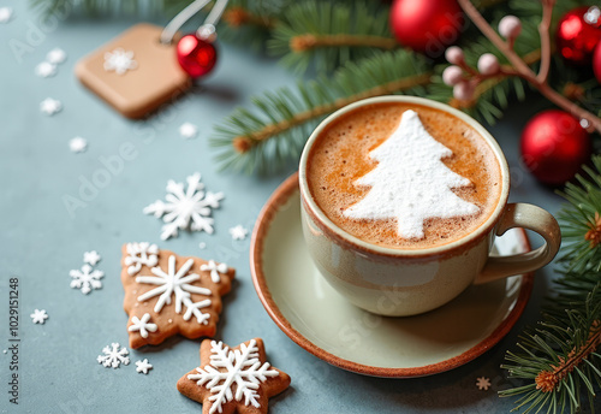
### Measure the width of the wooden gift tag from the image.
Approximately 5.9 cm.

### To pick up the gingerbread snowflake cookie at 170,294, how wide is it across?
Approximately 5.5 cm.

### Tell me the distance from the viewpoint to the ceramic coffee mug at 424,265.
Approximately 47.2 cm.

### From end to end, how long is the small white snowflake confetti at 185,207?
Approximately 4.7 cm.

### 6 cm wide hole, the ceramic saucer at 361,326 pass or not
No.

